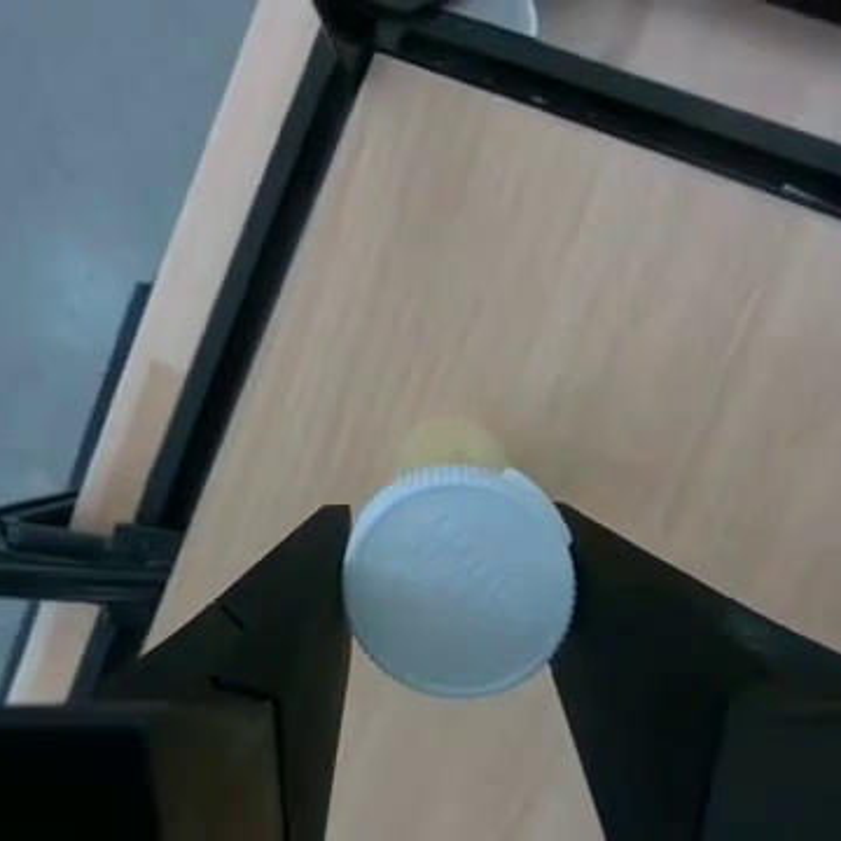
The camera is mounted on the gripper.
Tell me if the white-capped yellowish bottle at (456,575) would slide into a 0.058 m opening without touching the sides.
yes
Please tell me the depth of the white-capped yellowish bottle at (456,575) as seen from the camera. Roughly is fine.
Its depth is about 9 cm.
